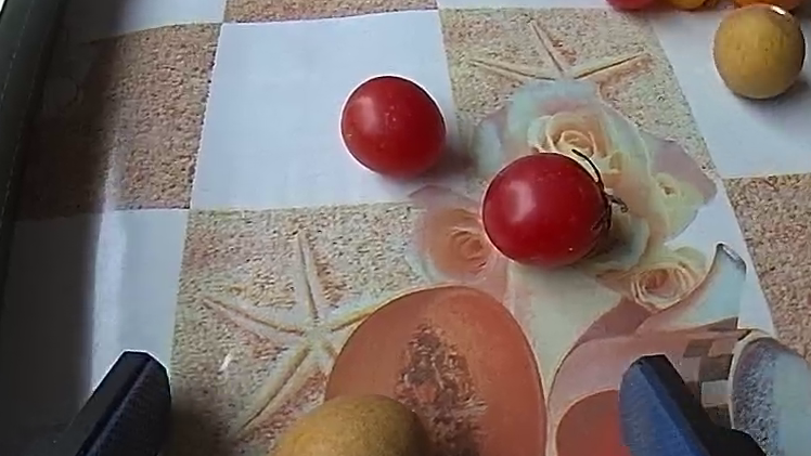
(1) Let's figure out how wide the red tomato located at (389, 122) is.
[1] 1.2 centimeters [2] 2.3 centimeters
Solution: 2
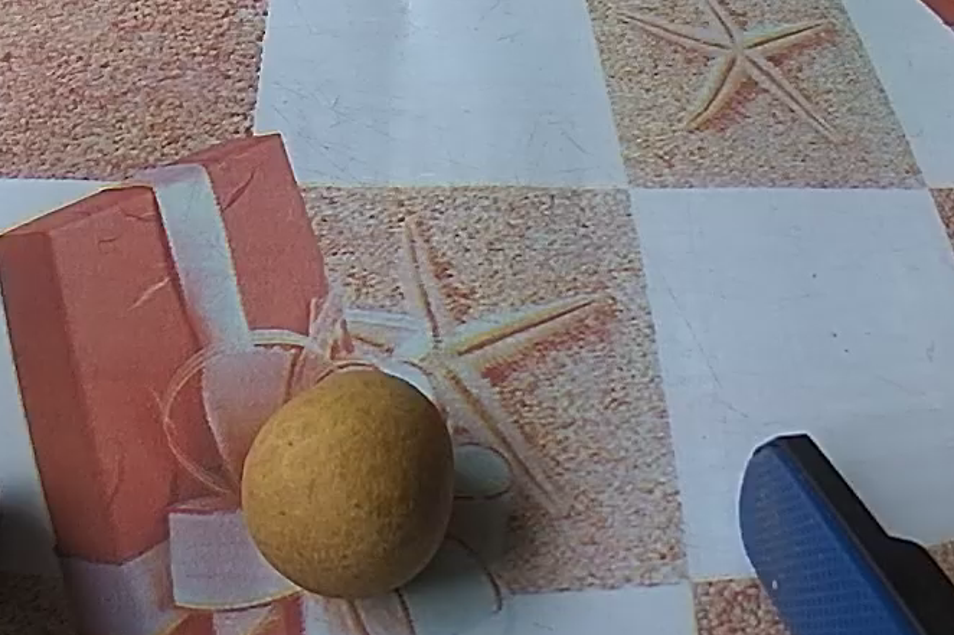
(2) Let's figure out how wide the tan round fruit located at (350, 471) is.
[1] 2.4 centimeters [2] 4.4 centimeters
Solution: 1
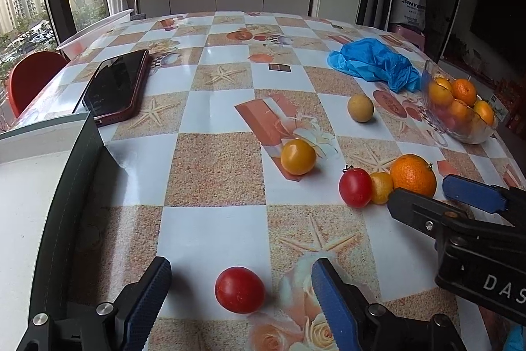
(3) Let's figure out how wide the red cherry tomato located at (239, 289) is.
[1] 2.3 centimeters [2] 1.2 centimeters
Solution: 1
